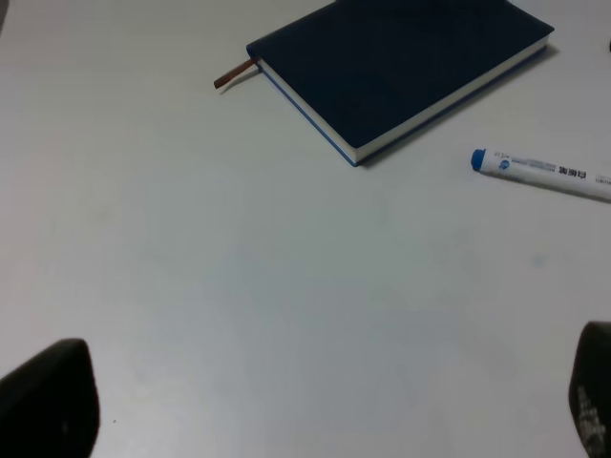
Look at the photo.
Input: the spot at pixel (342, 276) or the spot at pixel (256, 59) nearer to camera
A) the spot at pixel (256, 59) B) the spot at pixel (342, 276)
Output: B)
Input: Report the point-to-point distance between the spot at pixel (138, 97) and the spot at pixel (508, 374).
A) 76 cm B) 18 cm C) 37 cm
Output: C)
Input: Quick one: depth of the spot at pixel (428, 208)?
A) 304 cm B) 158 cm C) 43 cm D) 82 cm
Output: C)
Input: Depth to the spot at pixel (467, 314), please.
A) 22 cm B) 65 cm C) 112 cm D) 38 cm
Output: D)
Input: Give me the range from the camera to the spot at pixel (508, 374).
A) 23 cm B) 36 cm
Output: B)
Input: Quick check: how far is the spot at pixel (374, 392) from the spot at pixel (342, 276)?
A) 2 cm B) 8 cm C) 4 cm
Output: B)
